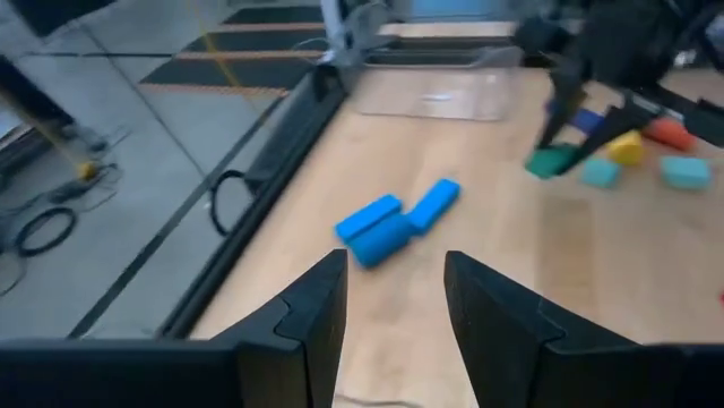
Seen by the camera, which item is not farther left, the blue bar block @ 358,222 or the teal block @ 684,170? the teal block
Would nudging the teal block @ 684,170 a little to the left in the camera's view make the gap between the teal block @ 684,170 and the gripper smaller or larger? smaller
